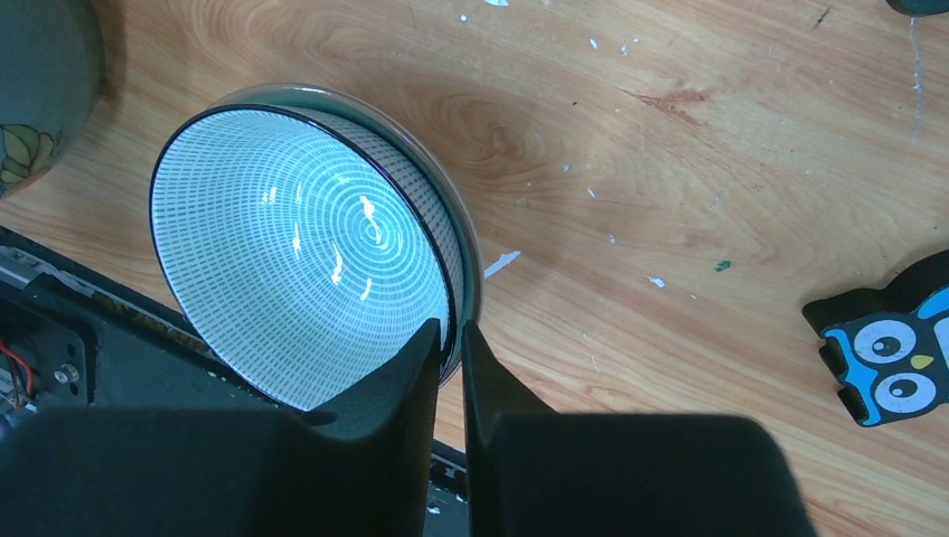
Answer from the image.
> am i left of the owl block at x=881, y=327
Yes.
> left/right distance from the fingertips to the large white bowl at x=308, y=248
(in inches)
left by 2.4
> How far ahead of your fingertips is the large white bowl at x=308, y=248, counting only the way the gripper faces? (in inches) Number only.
1.9
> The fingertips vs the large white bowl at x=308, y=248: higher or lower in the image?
Lower.
